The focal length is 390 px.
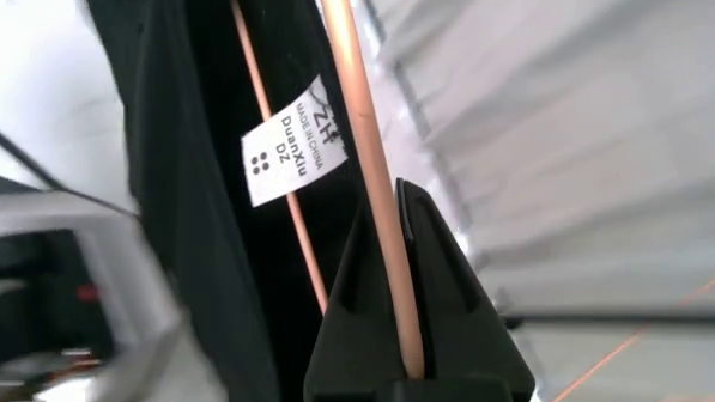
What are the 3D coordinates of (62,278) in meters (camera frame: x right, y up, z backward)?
(-0.566, -0.148, -0.739)

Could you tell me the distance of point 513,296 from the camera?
129.1 centimetres

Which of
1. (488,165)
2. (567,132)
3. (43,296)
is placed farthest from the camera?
(488,165)

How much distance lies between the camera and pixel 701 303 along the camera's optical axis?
864mm

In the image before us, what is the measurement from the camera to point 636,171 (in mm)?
943

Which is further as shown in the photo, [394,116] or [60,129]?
[394,116]

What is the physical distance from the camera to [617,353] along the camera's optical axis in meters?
1.094

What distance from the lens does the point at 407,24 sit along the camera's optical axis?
4.420ft

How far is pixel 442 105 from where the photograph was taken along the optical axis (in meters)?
1.404

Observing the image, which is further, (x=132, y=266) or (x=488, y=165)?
(x=488, y=165)

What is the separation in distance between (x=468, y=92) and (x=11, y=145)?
1.284m

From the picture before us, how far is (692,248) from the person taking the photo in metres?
0.848

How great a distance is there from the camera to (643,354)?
103.2 cm

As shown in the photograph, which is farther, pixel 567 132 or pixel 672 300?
pixel 567 132

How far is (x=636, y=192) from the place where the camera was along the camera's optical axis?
0.952m

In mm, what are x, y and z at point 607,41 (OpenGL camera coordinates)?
(597, 381, -913)

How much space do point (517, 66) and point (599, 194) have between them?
0.429m

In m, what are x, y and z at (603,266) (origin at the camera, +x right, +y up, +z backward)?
(0.637, -0.169, -0.993)

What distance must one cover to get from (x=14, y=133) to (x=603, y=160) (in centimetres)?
149.0

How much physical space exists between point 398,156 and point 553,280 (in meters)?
0.670

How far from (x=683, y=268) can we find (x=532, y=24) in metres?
0.716

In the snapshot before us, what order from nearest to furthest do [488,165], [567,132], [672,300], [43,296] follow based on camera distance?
[43,296] → [672,300] → [567,132] → [488,165]

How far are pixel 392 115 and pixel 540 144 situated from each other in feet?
1.828
